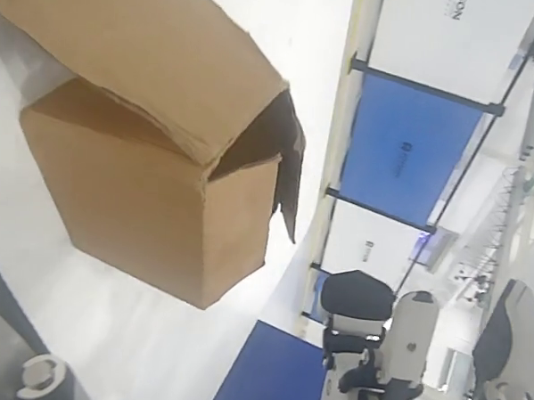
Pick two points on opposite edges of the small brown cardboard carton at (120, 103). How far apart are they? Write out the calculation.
True span ≈ 10.2 cm
Edges: (25, 135), (265, 57)
Span in pixels = √((265 - 25)² + (135 - 57)²) = 252 px
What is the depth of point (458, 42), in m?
2.81
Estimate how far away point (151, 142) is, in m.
0.15
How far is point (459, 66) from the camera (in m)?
2.92
